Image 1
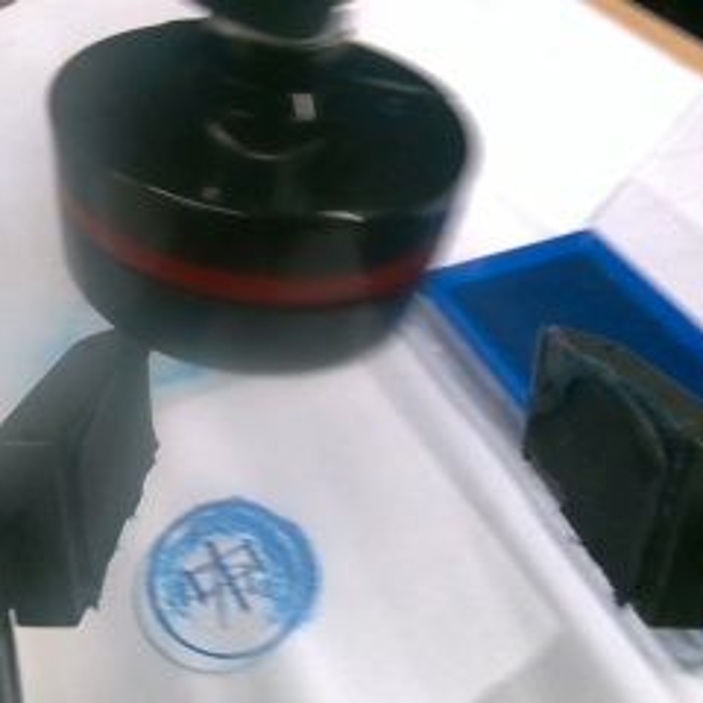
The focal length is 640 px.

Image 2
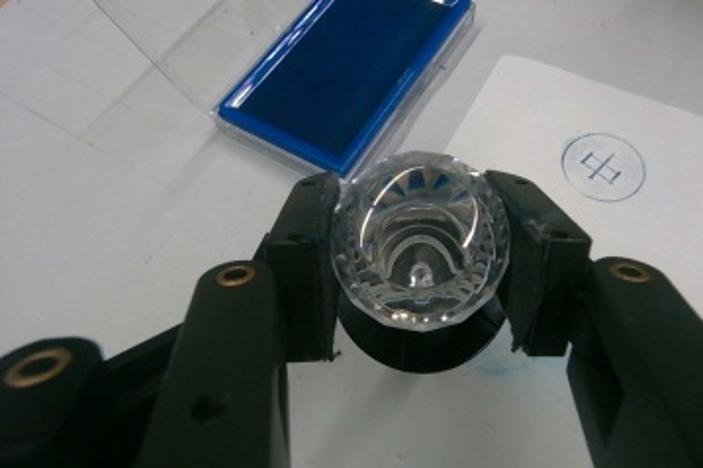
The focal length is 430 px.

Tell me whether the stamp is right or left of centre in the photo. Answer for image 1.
Left.
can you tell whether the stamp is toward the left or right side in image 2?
Right.
